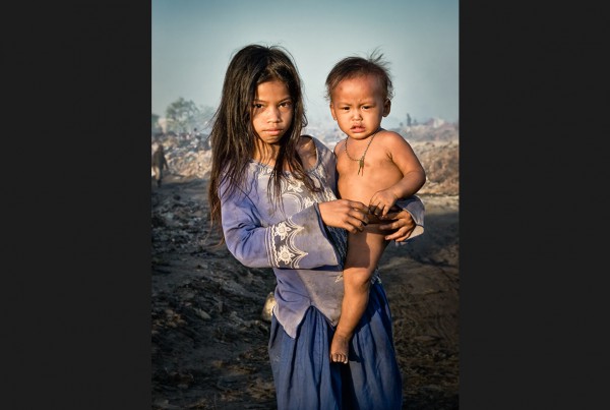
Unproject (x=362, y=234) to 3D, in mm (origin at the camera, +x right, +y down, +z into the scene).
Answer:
(210, 108, 2992)

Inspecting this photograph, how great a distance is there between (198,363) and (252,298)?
108 centimetres

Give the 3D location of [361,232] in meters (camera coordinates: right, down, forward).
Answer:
(0.21, 0.10, 2.99)

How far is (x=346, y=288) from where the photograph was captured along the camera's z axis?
294cm

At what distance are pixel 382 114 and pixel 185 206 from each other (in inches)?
174

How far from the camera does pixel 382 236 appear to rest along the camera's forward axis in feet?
9.83

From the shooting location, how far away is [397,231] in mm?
2969

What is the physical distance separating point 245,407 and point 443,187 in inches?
130

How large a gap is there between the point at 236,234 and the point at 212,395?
8.17 feet

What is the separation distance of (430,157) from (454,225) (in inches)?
25.5

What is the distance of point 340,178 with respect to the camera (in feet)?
10.3

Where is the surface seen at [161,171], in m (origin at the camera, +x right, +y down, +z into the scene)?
(-1.34, -0.31, 7.62)

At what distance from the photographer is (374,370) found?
3.04 meters

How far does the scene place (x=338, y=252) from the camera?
9.48 ft

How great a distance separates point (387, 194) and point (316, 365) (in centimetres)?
67

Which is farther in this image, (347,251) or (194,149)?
(194,149)

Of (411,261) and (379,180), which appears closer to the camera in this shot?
(379,180)

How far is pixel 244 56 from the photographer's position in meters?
2.89

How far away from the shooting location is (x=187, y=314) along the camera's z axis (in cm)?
592

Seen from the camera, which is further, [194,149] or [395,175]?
[194,149]

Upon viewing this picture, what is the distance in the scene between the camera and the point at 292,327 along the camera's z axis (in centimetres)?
296
